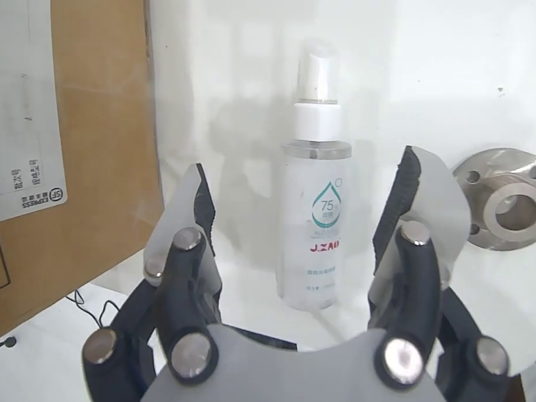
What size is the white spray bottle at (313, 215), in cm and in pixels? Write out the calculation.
Physical size ≈ 15.1 cm
Edge pixels: (309, 310), (322, 42)
Apparent size = √((322 − 309)² + (310 − 42)²) = 268 px
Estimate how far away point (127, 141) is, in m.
0.182
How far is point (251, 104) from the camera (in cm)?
18.1
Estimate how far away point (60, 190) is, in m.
0.142
